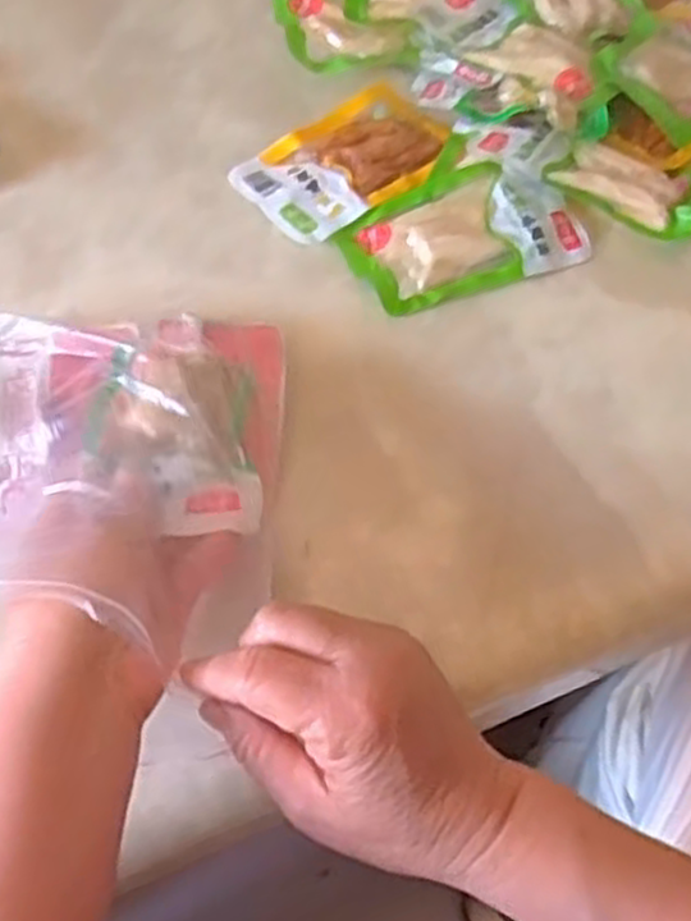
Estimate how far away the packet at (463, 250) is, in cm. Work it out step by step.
Edges: (350, 267), (568, 203)
Real span ≈ 13.0 cm
Span in the image = √((568 − 350)² + (267 − 203)²) = 227 px
Focal length ≈ 960 px
Distance from the camera = focal length × real span ÷ span in the image = 960 × 13.0 ÷ 227 = 55.0 cm
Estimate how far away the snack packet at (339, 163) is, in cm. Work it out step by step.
Edges: (264, 215), (431, 115)
Real span ≈ 11.9 cm
Span in the image = √((431 − 264)² + (215 − 115)²) = 195 px
Distance from the camera = focal length × real span ÷ span in the image = 960 × 11.9 ÷ 195 = 58.6 cm
